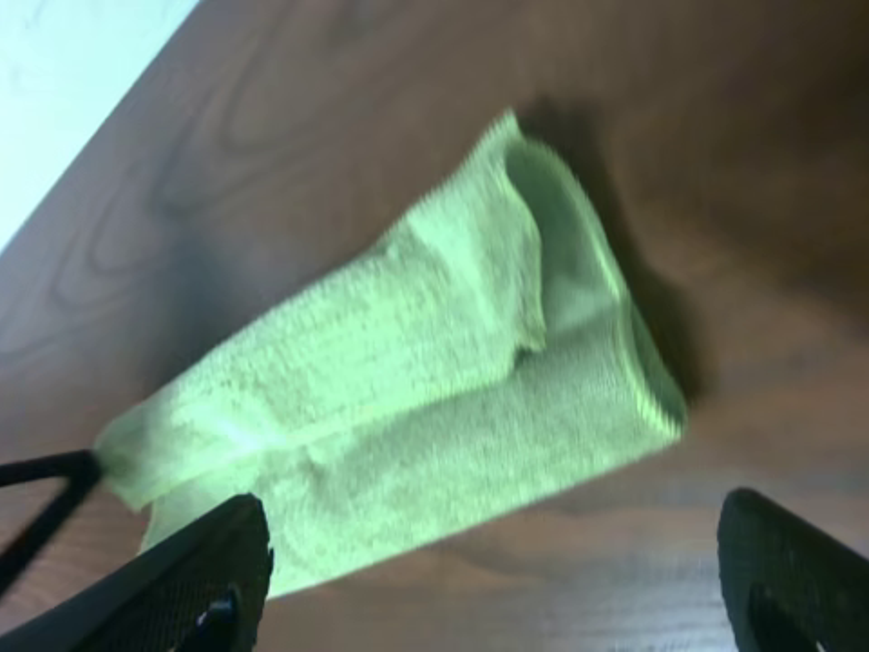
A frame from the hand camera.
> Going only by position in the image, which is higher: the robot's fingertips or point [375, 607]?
the robot's fingertips
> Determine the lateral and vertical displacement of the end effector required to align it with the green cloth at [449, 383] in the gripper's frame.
12 millimeters to the left and 29 millimeters down
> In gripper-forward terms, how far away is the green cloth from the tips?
100 millimeters
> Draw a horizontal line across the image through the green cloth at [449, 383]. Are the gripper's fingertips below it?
yes
